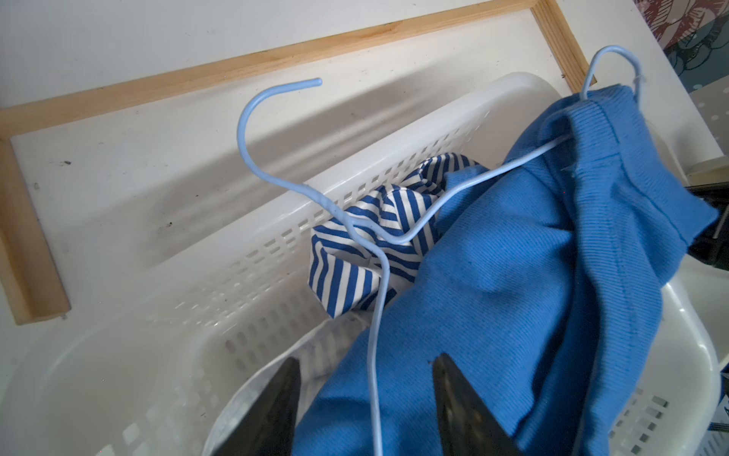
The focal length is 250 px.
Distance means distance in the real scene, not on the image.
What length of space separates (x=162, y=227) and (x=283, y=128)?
13.0 centimetres

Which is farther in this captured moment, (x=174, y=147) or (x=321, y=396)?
(x=174, y=147)

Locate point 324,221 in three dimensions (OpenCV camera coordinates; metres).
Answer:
(-0.024, -0.001, 0.162)

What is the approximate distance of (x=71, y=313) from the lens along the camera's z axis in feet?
0.609

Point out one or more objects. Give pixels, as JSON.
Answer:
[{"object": "light blue wire hanger", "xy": [242, 135]}]

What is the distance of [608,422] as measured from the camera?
0.369 feet

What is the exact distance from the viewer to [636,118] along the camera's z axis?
0.140 m

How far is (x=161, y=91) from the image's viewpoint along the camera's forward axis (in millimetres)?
221

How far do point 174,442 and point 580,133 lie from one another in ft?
0.884

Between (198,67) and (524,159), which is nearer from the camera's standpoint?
(524,159)

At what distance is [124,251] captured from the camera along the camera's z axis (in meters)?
0.200

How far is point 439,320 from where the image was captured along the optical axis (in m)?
0.128

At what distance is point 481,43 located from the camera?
0.326 m

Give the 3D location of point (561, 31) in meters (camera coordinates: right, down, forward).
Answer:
(0.267, -0.240, 0.343)

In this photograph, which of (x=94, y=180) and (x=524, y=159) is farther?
(x=94, y=180)

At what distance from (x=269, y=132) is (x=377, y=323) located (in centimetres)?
19.3

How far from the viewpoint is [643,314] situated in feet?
0.425

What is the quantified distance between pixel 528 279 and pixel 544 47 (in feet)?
1.231
